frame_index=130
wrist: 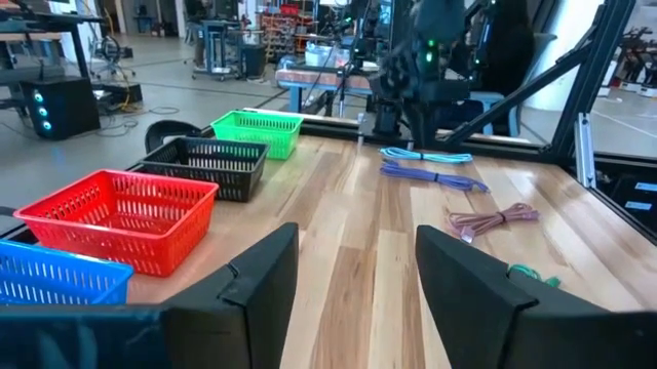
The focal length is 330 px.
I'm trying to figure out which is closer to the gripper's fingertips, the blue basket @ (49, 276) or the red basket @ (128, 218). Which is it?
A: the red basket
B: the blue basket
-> B
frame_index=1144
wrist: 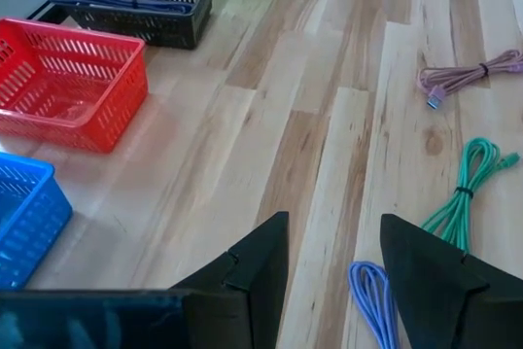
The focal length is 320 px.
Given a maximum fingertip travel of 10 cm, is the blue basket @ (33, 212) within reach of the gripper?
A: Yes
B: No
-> B
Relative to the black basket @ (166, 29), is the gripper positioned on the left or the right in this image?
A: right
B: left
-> A
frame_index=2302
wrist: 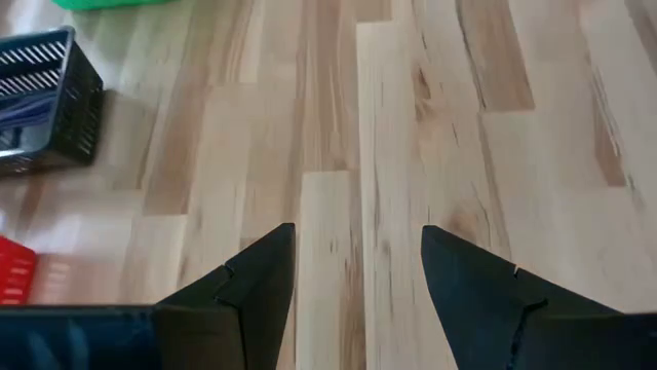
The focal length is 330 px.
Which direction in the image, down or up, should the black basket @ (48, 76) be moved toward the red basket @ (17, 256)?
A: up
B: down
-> B
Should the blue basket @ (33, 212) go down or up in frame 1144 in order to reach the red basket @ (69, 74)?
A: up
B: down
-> A
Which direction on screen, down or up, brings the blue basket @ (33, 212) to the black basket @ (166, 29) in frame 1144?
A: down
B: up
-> B
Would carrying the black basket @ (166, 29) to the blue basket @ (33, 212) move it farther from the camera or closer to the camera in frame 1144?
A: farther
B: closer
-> B
